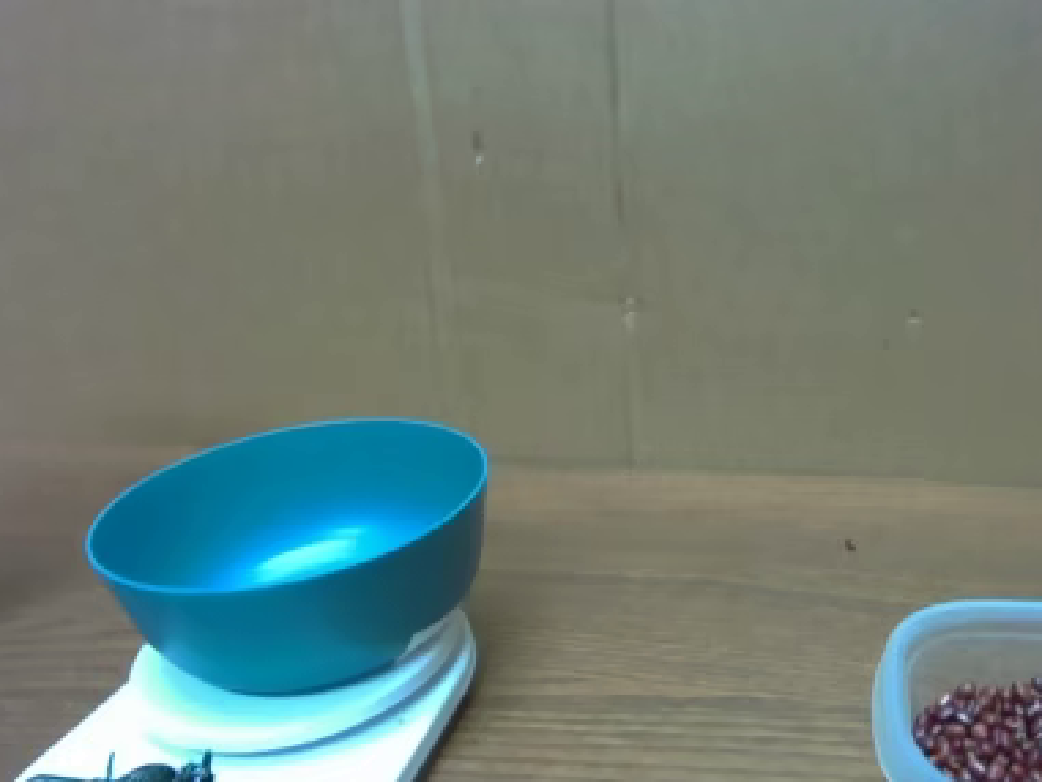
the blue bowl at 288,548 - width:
13.8 cm
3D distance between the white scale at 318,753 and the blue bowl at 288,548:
13.7 cm
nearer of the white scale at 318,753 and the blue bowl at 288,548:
the white scale
